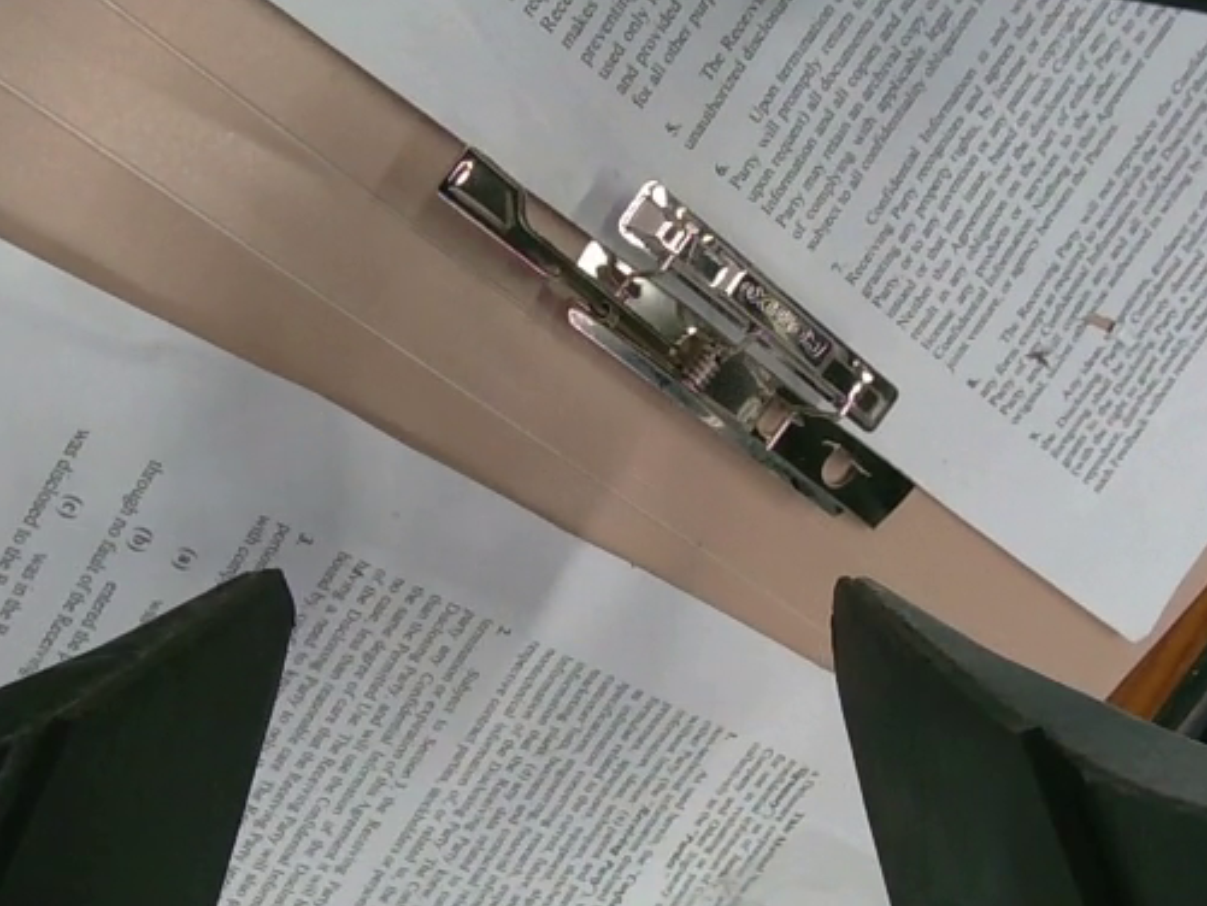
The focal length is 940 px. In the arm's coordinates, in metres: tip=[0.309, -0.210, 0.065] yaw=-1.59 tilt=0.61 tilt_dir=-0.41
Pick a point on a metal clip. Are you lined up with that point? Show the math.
Metal clip: pixel (678, 324)
Spot straight below the gripper: (504, 491)
Gap right in the image ≈ 0.035 m
Gap up in the image ≈ 0.034 m
Image right, in the arm's axes = (cos(yaw), sin(yaw)) = (cos(-1.59), sin(-1.59)) = (-0.019, -1.000)
Image up, in the arm's axes = (-sin(yaw), cos(yaw)) = (1.000, -0.019)
Move = gap right · image right + gap up · image up = 0.035 · (-0.019, -1.000) + 0.034 · (1.000, -0.019) = (0.033, -0.036) m
New position = tip + move = (0.309, -0.210) + (0.033, -0.036) = (0.342, -0.246) m
Distance to move = √(0.033² + (-0.036)²) = 0.049 m
Lined up (within 0.02 m)? 0.049 ≥ 0.02, so no
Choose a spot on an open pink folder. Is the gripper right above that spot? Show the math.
Open pink folder: pixel (307, 263)
Spot straight below the gripper: (504, 491)
Gap right in the image ≈ -0.036 m
Gap up in the image ≈ 0.047 m
Image right, in the arm's axes = (cos(yaw), sin(yaw)) = (cos(-1.59), sin(-1.59)) = (-0.019, -1.000)
Image up, in the arm's axes = (-sin(yaw), cos(yaw)) = (1.000, -0.019)
Move = gap right · image right + gap up · image up = -0.036 · (-0.019, -1.000) + 0.047 · (1.000, -0.019) = (0.048, 0.035) m
New position = tip + move = (0.309, -0.210) + (0.048, 0.035) = (0.357, -0.175) m
Distance to move = √(0.048² + 0.035²) = 0.059 m
Lined up (within 0.02 m)? 0.059 ≥ 0.02, so no
